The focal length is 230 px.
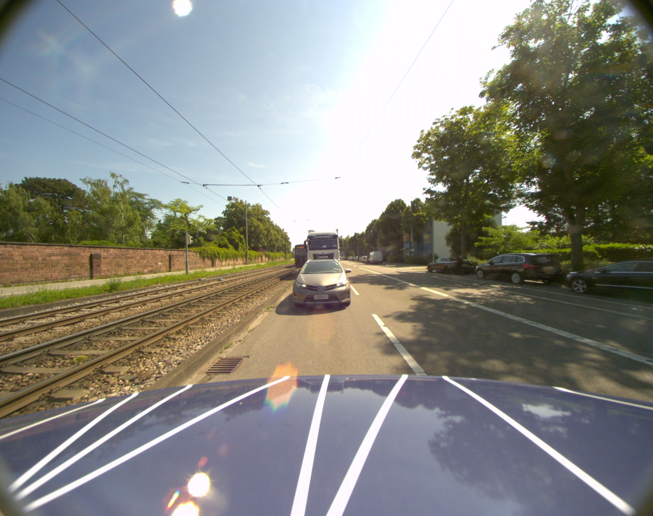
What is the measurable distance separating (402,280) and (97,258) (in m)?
19.2

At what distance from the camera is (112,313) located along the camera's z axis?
264 inches

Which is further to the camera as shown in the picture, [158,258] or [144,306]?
[158,258]

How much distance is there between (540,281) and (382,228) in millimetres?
38933

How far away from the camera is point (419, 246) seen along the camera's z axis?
139ft

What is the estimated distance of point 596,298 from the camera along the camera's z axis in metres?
8.50

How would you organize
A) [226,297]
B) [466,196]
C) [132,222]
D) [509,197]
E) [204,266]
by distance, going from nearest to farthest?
[226,297]
[509,197]
[466,196]
[204,266]
[132,222]

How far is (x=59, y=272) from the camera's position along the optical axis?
12399 millimetres

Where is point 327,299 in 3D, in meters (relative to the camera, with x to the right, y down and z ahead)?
(-0.01, 1.07, 6.27)

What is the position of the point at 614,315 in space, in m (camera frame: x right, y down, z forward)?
(7.84, 1.48, 6.26)

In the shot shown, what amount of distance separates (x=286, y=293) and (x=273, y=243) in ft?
229

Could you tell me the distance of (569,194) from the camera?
11.2 meters

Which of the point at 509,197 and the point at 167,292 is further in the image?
the point at 509,197

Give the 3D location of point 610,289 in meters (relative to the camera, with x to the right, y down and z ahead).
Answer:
(9.82, 0.99, 7.96)

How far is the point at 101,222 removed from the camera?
101 feet

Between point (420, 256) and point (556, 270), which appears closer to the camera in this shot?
point (556, 270)

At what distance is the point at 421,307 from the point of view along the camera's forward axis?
7.12 metres

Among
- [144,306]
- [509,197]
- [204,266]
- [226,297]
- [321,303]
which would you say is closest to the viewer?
[321,303]

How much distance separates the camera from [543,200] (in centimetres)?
1215

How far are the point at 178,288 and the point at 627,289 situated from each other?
59.2ft

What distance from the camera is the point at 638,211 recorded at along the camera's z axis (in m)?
23.7

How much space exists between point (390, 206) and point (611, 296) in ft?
139

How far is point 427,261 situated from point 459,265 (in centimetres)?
2102
